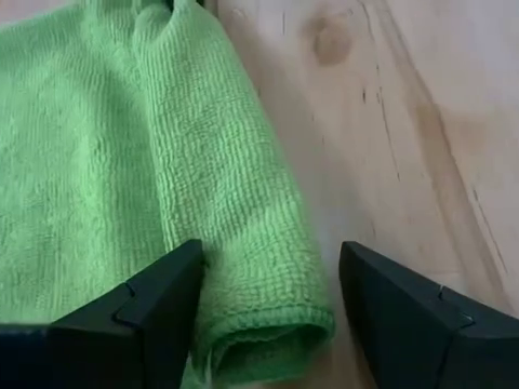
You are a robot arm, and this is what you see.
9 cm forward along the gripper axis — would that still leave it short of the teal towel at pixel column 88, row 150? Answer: No.
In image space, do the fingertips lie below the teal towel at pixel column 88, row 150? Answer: Yes.
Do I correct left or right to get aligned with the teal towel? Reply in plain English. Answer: To grasp the teal towel, the jaws have to slide left.
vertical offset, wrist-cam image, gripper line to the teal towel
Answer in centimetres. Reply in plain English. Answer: The vertical component of the teal towel's offset from the gripper axis, in the wrist image, is 2.4 cm up.
